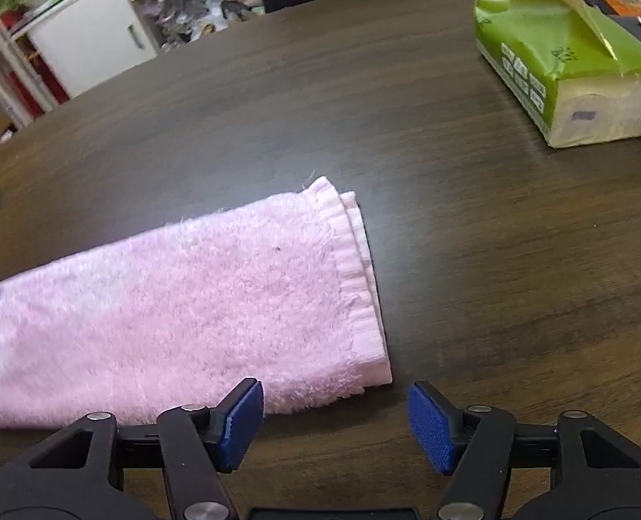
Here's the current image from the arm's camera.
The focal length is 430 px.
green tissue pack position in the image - 564,70
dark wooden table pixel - 449,203
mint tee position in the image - no mint tee in view
